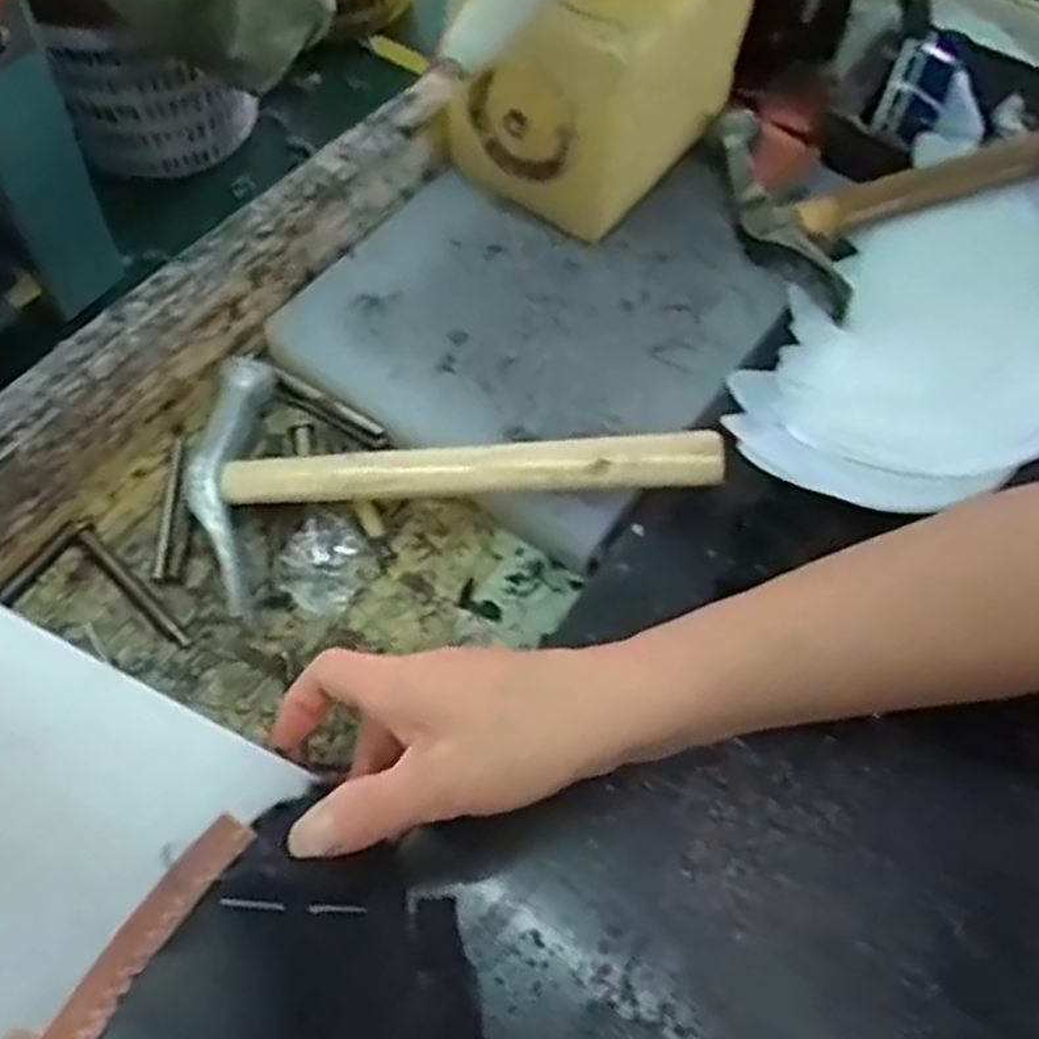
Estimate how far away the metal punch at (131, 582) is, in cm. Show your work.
Endpoints: (78, 528), (189, 646)
Physical size ≈ 7.4 cm
Size in pixels = sqrt((189 - 78)^2 + (646 - 528)^2) = 162 px
Focal length ≈ 940 px
Depth = focal length * physical size / size in pixels = 940 * 7.4 / 162 = 42.9 cm
